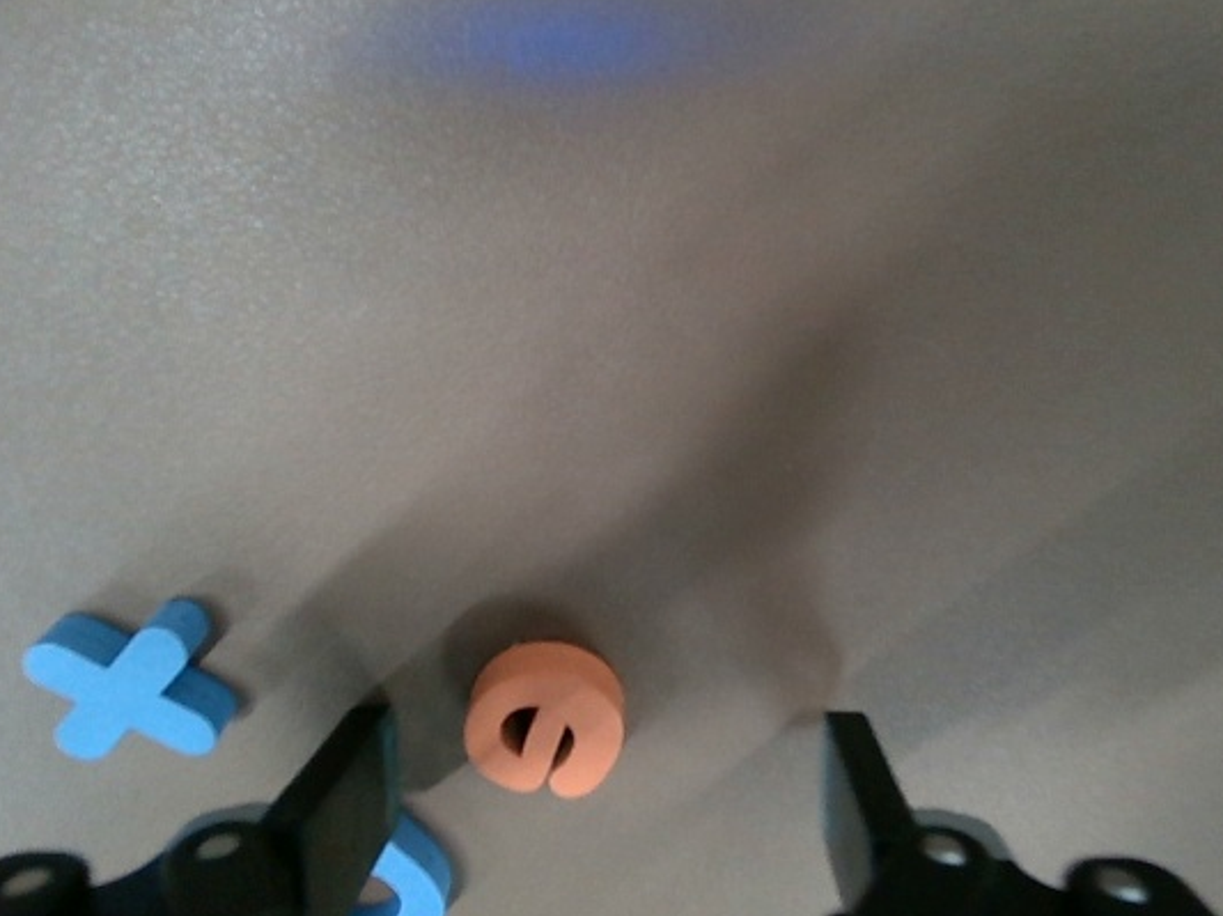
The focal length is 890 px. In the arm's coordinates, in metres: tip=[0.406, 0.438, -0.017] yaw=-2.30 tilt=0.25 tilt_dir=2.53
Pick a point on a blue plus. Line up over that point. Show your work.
Blue plus: at (131, 685)
Where the gripper would land: (617, 744)
Error right in the image ≈ -0.073 m
Error up in the image ≈ 0.030 m
Image right, in the arm's axes = (cos(yaw), sin(yaw)) = (cos(-2.30), sin(-2.30)) = (-0.666, -0.746)
Image up, in the arm's axes = (-sin(yaw), cos(yaw)) = (0.746, -0.666)
Move = error right × image right + error up × image up = -0.073 × (-0.666, -0.746) + 0.030 × (0.746, -0.666) = (0.071, 0.034) m
Target = tip + move = (0.406, 0.438) + (0.071, 0.034) = (0.477, 0.472) m
Distance to move = √(0.071² + 0.034²) = 0.079 m
Lined up already (within 0.02 m)? 0.079 ≥ 0.02, so no
